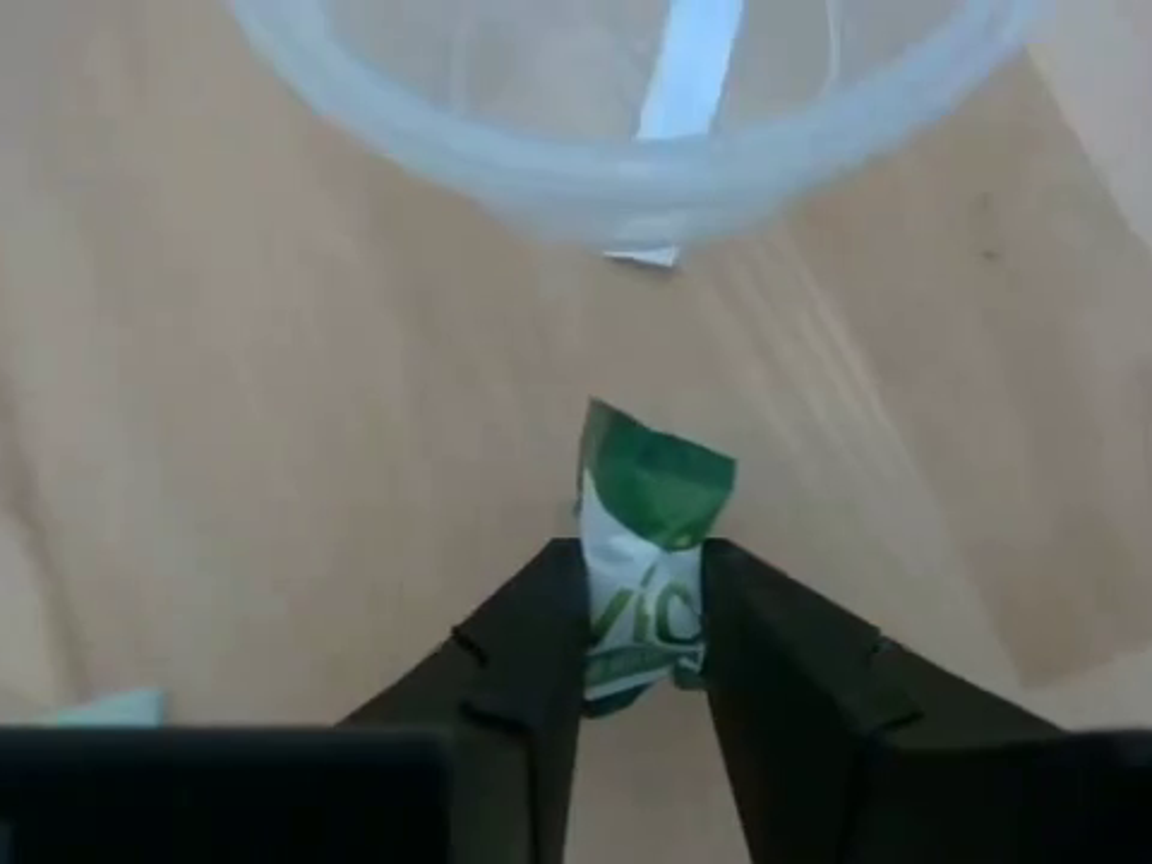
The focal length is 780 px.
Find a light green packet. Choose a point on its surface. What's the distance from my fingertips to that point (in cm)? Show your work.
Where the fingertips would meet: pixel (637, 569), depth ≈ 10.9 cm
Light green packet: pixel (656, 481), depth ≈ 10.9 cm
Ahead = object depth - fingertip depth = 10.9 - 10.9 = 0.0 cm
Right of the fingertips ≈ 0.3 cm
Down from the fingertips ≈ -1.2 cm
Total distance = √(ahead² + right² + down²) = √(0.0² + 0.3² + (-1.2)²) = 1.2 cm
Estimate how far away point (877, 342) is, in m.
0.128
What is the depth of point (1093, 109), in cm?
13.0
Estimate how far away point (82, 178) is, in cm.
15.1
